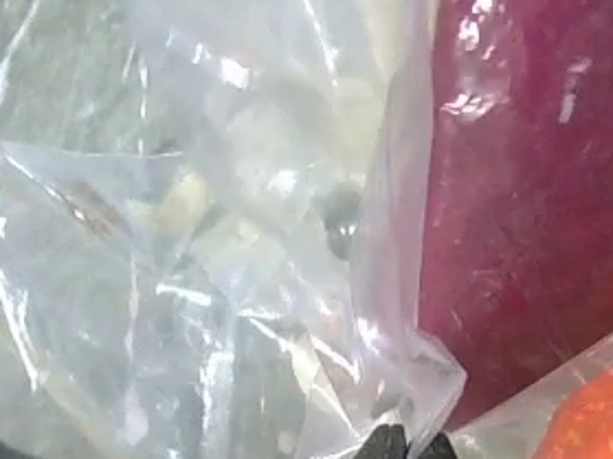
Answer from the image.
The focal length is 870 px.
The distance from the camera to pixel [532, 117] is 5.2 inches.
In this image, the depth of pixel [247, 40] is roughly 10.8 inches.
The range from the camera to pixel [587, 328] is 5.7 inches.
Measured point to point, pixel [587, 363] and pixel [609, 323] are 0.4 inches apart.
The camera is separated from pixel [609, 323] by 5.8 inches.
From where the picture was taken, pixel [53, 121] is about 14.3 inches away.
